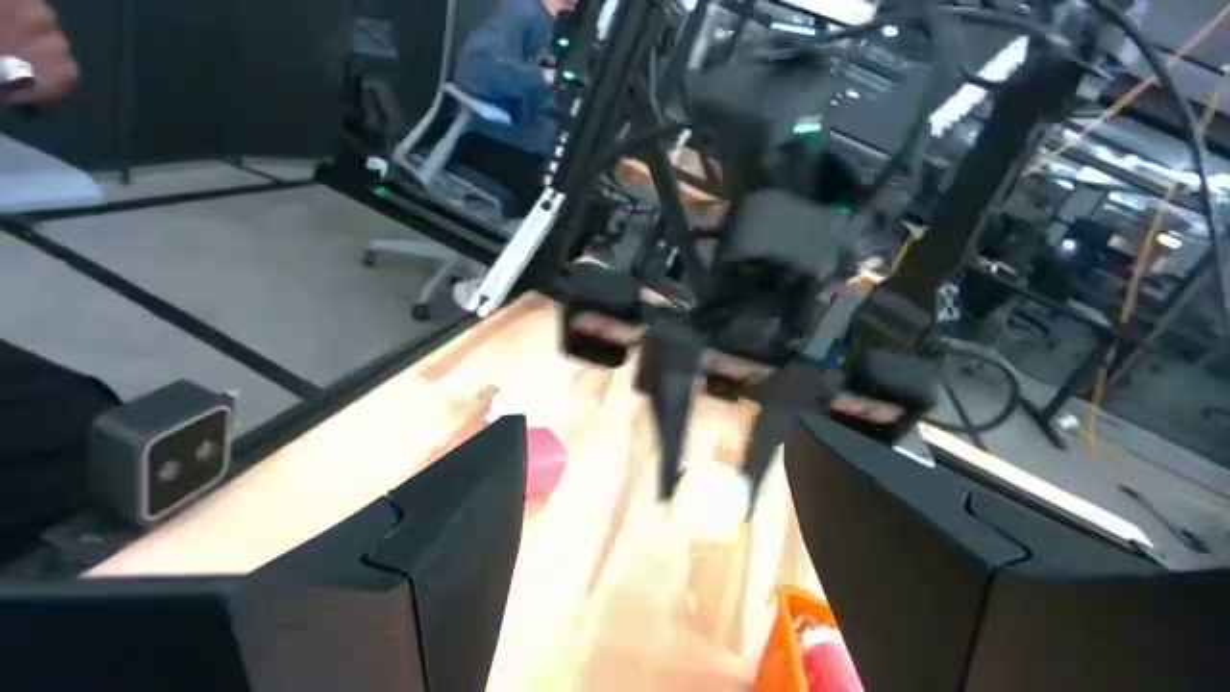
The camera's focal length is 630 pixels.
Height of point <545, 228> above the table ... 7.7 centimeters
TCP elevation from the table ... 20.1 centimeters
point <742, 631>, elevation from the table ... 0.0 centimeters
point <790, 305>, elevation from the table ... 18.5 centimeters
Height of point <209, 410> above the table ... 5.1 centimeters
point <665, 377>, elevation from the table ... 13.4 centimeters
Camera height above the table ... 25.5 centimeters
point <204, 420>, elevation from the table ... 4.7 centimeters
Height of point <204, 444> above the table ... 3.5 centimeters
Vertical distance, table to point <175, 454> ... 3.8 centimeters
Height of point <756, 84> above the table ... 26.6 centimeters
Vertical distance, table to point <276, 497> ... 0.0 centimeters
